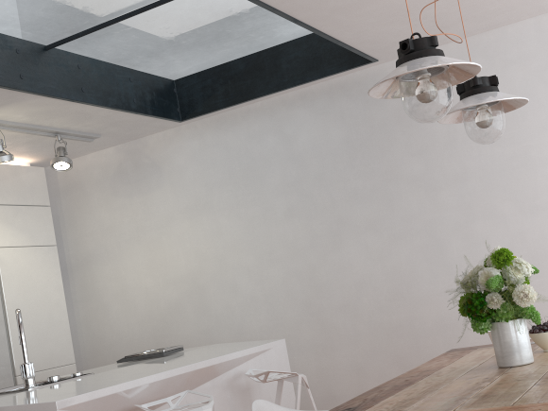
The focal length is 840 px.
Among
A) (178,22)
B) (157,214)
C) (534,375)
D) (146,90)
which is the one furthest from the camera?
(157,214)

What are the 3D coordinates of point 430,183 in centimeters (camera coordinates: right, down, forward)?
(99, -14, 535)

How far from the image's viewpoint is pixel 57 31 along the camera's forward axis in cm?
469

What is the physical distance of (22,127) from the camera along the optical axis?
5321 mm

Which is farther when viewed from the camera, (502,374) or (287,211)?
(287,211)

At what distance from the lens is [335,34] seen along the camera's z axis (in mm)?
4699

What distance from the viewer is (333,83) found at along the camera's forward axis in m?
5.67

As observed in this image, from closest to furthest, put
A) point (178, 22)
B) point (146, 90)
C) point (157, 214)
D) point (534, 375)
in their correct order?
point (534, 375) → point (178, 22) → point (146, 90) → point (157, 214)

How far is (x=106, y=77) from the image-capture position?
5.34 m

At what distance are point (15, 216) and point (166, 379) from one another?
2554mm

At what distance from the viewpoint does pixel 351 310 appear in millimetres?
5570

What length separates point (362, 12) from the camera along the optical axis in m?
4.42

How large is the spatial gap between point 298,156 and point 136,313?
178cm

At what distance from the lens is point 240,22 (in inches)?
201

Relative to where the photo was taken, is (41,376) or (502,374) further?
(41,376)

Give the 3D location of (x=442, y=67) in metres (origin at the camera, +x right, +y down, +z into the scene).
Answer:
(0.54, -0.44, 2.74)

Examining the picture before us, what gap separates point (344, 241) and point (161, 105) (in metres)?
1.58

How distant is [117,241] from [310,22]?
2.76 meters

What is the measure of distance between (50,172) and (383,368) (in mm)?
3139

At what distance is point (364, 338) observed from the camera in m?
5.53

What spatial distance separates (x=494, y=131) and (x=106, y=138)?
344 cm

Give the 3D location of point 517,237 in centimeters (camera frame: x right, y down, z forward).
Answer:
(146, 20, 511)
